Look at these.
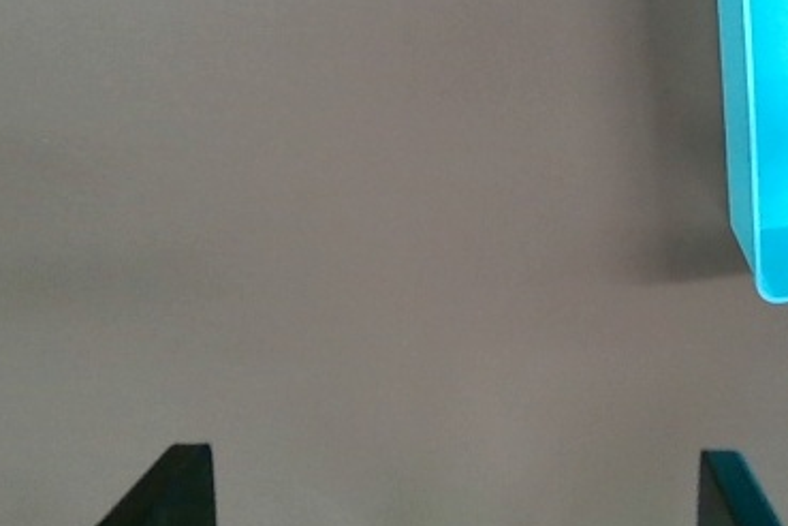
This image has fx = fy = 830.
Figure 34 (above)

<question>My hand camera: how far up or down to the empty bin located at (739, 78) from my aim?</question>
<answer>0.073 metres up.</answer>
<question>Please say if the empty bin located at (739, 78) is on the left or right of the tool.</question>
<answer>Right.</answer>
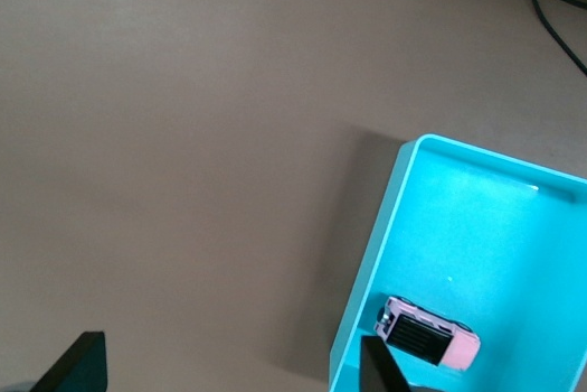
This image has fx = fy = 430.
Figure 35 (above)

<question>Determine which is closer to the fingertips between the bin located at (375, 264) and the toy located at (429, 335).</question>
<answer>The bin.</answer>
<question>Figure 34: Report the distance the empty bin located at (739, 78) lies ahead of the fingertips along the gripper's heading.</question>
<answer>0.372 metres.</answer>
